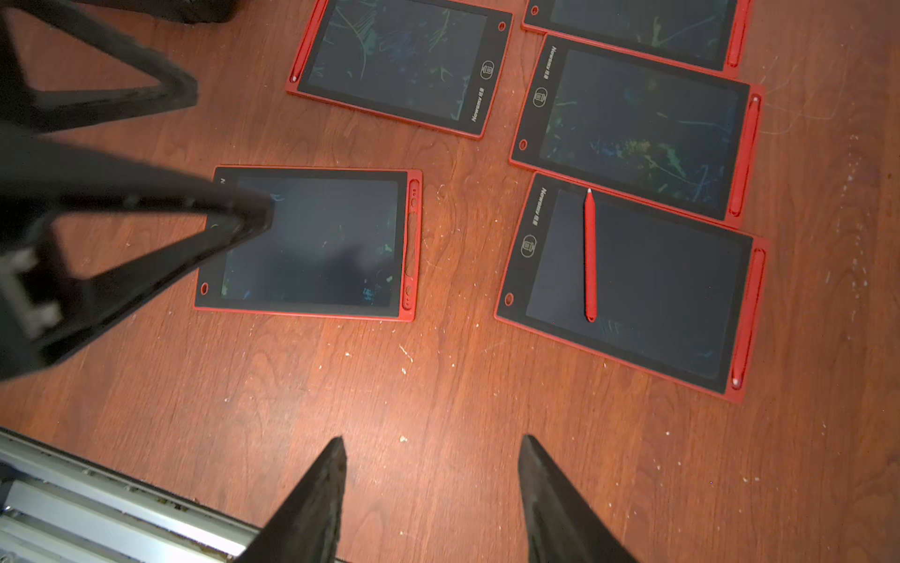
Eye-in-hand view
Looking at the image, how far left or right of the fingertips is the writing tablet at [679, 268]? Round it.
Right 22 cm.
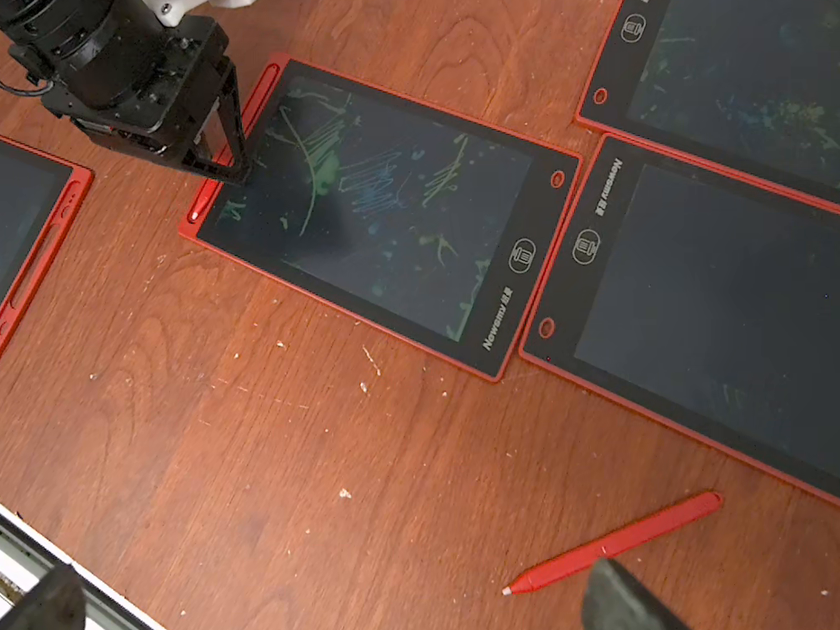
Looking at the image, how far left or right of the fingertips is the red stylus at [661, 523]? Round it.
Right 16 cm.
